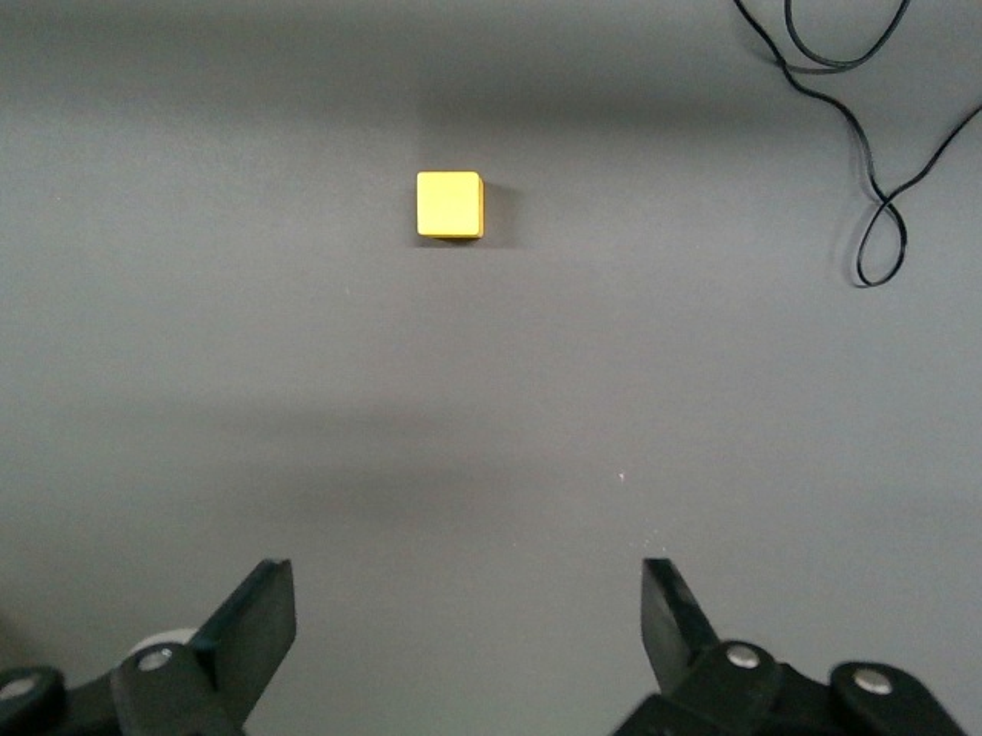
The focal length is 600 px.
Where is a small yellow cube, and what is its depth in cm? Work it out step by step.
Position in the image: (448, 195)
Edges: (450, 172), (450, 238)
Span in the image = 238 - 172 = 66 px
True span ≈ 5.2 cm
Distance from the camera = focal length × true span / span in the image = 600 × 5.2 / 66 = 47.3 cm
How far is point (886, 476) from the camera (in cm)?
54.9
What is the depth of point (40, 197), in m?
0.56
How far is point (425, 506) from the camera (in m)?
0.58
